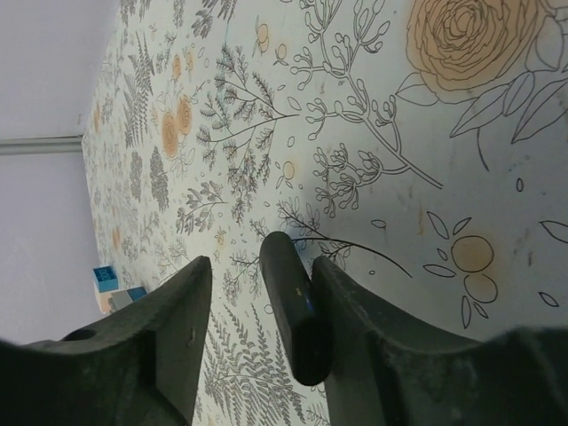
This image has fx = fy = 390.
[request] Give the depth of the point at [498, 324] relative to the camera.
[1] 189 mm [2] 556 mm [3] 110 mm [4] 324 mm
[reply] 3
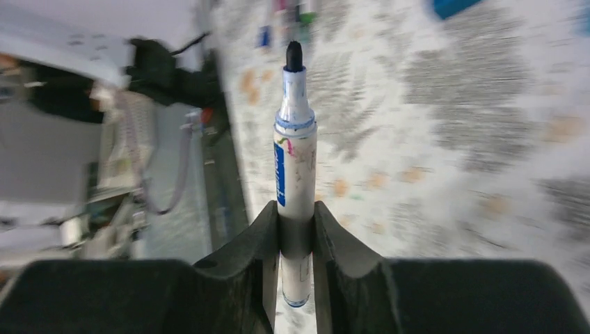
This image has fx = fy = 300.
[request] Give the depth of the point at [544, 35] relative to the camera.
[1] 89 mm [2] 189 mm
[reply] 2
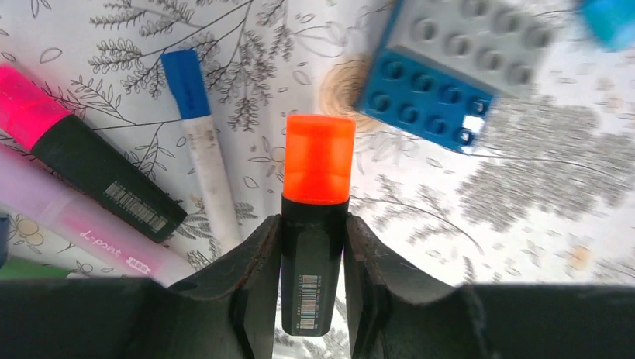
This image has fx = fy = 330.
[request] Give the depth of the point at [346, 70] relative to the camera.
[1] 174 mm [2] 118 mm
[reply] 1
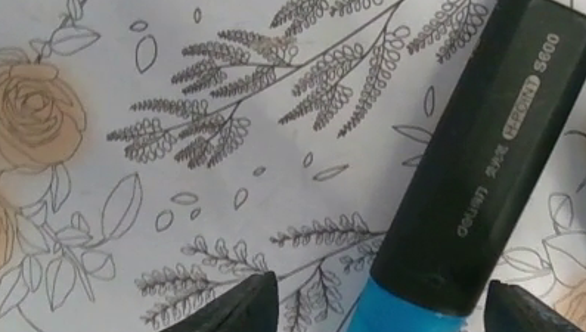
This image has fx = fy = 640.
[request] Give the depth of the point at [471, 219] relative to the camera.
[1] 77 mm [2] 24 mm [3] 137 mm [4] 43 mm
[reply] 3
